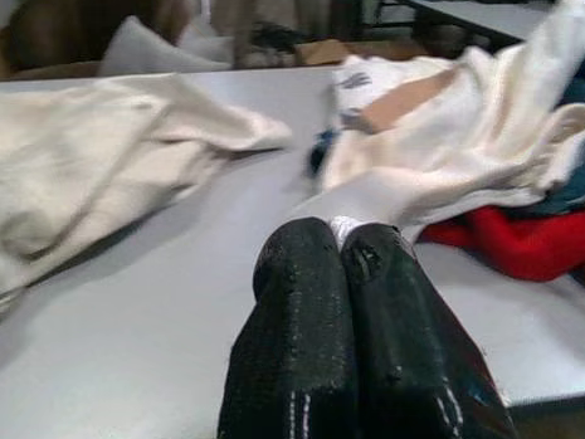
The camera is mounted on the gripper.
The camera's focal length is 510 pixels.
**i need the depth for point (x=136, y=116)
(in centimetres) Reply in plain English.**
I'd estimate 48.5 cm.

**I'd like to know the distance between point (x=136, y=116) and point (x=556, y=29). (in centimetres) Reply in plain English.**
That's roughly 39.6 cm.

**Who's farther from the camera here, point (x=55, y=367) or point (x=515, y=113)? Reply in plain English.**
The farther one is point (x=515, y=113).

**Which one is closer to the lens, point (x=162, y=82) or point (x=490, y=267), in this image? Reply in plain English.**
Point (x=490, y=267) is the nearer one.

